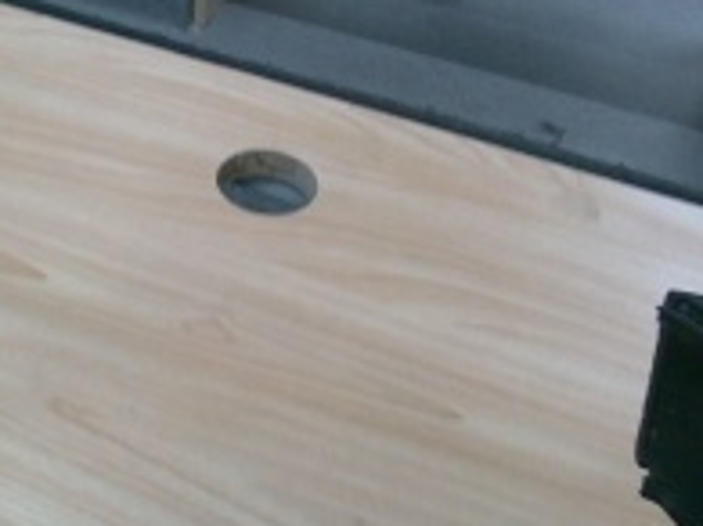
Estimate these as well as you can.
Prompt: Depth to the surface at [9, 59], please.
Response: About 0.416 metres.

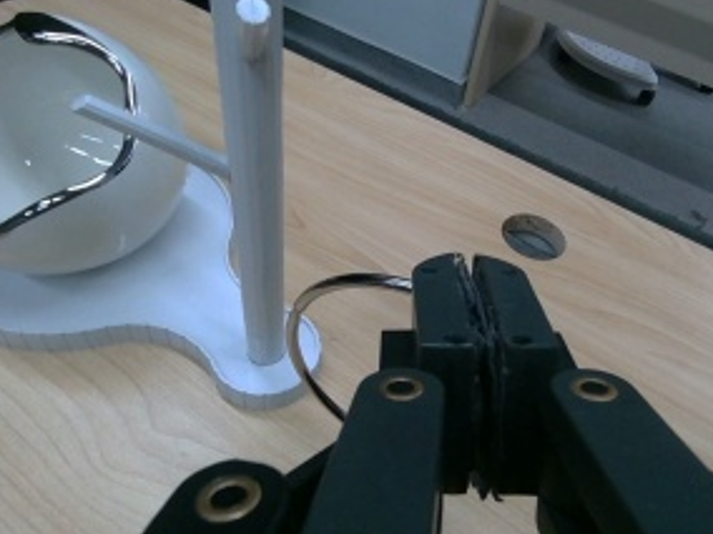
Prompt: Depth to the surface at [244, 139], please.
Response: About 0.186 metres.

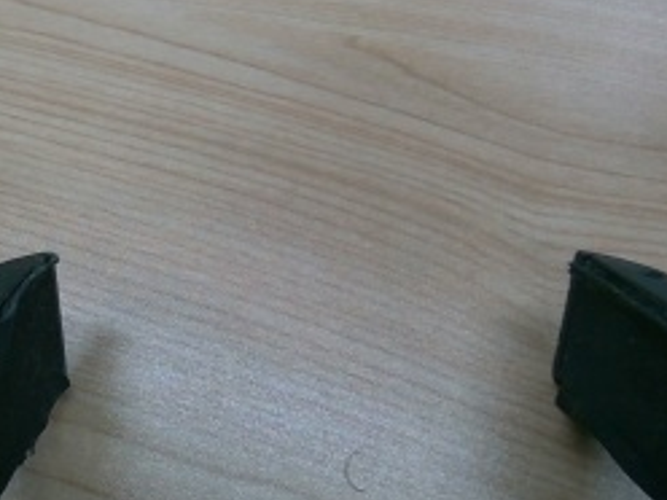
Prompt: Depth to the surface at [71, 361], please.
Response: About 0.098 metres.

